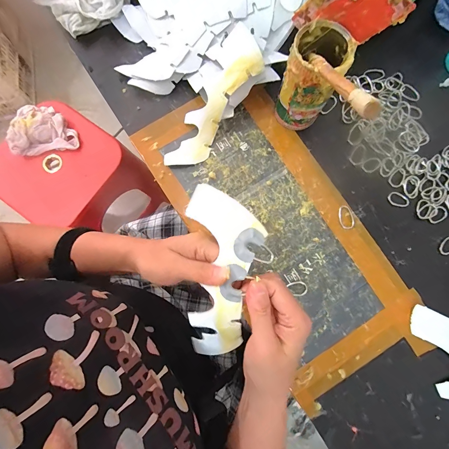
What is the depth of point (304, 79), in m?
0.323
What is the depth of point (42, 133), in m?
0.650
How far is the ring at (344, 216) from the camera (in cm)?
38.3
